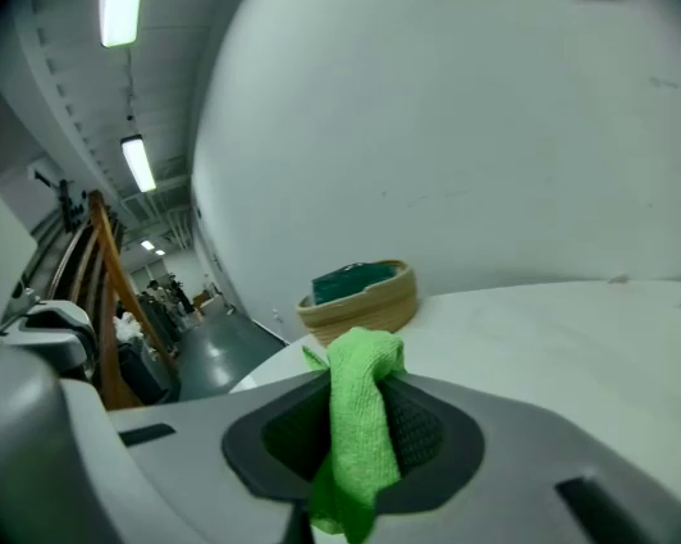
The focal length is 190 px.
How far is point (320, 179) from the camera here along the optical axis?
0.55 metres

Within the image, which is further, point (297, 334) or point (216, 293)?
point (216, 293)

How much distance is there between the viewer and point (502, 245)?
284mm

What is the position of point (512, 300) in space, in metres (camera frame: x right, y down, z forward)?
(0.279, 0.045, 0.244)

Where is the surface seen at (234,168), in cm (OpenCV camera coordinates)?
(-62.5, -60.6, 98.9)

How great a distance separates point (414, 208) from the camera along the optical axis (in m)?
0.39

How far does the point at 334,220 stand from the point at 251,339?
214.5 centimetres

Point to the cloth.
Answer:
[353, 425]

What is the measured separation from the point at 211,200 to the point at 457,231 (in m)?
2.13

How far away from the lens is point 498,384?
14.6cm

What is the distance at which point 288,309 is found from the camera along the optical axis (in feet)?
4.01

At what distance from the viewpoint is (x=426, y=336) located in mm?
262

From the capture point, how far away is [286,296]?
1.15 meters

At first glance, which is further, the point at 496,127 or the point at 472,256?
the point at 472,256

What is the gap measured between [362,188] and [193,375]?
2.51 metres

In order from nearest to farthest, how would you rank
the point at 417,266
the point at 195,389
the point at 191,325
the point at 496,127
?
1. the point at 496,127
2. the point at 417,266
3. the point at 195,389
4. the point at 191,325

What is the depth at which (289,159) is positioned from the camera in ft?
2.00

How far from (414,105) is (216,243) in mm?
2638
